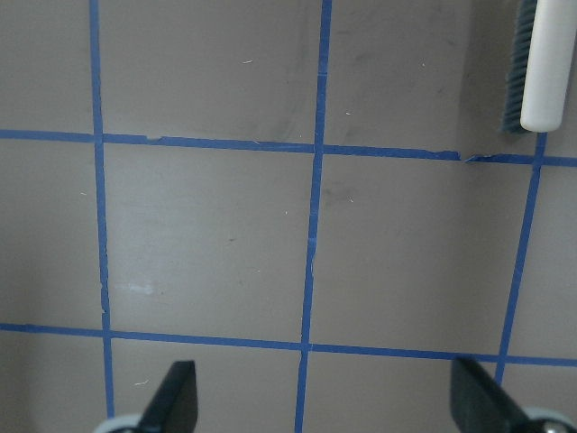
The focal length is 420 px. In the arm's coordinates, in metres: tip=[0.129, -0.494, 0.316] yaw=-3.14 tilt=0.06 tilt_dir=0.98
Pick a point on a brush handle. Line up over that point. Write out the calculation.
Brush handle: at (555, 15)
Going straight down, the gripper lands at: (312, 226)
Gap right in the picture ~ 0.218 m
Gap up in the picture ~ 0.197 m
Picture right, in the arm's axes = (cos(yaw), sin(yaw)) = (cos(-3.14), sin(-3.14)) = (-1.000, -0.002)
Picture up, in the arm's axes = (-sin(yaw), cos(yaw)) = (0.002, -1.000)
Move = gap right * picture right + gap up * picture up = 0.218 * (-1.000, -0.002) + 0.197 * (0.002, -1.000) = (-0.218, -0.197) m
Goal = tip + move = (0.129, -0.494) + (-0.218, -0.197) = (-0.089, -0.691) m
Distance to move = sqrt((-0.218)**2 + (-0.197)**2) = 0.294 m
Lined up already (within 0.02 m)? 0.294 >= 0.02, so no
